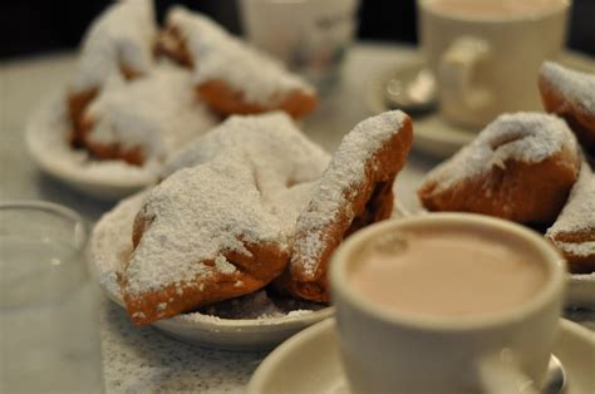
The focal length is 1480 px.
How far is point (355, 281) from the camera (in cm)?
55.3
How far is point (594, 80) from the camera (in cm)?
72.3
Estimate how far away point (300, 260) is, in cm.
64.8
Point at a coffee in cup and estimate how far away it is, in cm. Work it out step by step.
Location: (448, 275)
Opposite edges: (350, 272), (544, 272)
Size in pixels = 544 - 350 = 194 px
Physical size ≈ 7.3 cm
Distance = focal length * physical size / size in pixels = 1480 * 7.3 / 194 = 55.7 cm
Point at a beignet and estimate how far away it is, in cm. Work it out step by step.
Location: (509, 171)
Opposite edges: (419, 197), (578, 149)
Size in pixels = sqrt((578 - 419)^2 + (197 - 149)^2) = 166 px
Physical size ≈ 7.9 cm
Distance = focal length * physical size / size in pixels = 1480 * 7.9 / 166 = 70.4 cm
